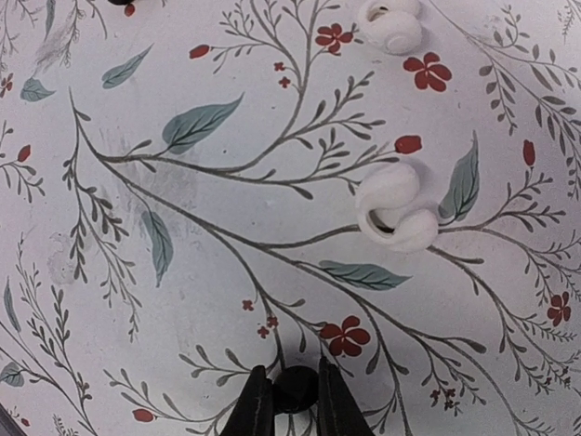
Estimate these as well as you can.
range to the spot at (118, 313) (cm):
10.7
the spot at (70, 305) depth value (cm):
11.0
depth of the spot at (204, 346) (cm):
10.3
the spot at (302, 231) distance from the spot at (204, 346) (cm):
5.3
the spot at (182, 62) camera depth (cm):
10.6
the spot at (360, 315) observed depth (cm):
9.8
